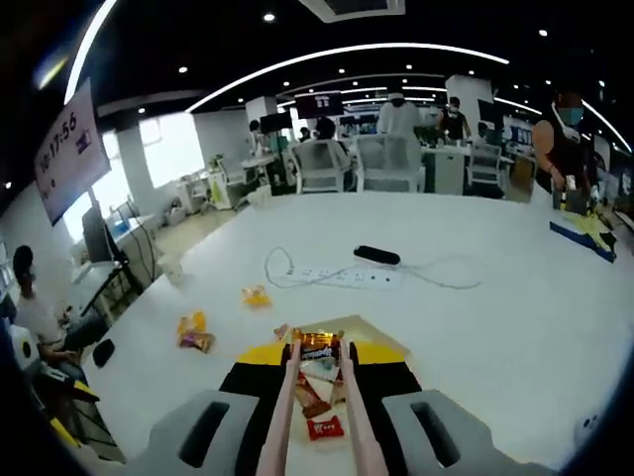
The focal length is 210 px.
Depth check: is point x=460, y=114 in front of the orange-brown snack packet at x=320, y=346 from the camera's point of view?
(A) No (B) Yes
A
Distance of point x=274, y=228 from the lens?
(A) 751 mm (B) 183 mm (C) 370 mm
A
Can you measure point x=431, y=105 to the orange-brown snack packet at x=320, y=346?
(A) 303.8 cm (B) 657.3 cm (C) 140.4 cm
B
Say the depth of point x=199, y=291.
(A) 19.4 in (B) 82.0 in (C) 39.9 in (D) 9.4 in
A
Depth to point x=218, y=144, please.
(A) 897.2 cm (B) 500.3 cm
B
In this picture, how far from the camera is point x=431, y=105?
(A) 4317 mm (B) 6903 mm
A
